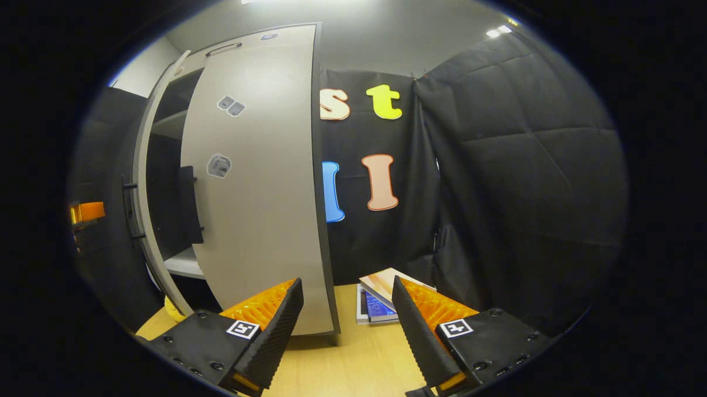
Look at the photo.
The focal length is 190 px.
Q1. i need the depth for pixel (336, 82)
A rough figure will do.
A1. Around 877mm

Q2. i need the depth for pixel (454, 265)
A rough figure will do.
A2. Around 830mm

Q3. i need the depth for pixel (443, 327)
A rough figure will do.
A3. Around 59mm

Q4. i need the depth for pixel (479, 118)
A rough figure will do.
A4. Around 555mm

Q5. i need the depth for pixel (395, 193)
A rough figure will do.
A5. Around 929mm

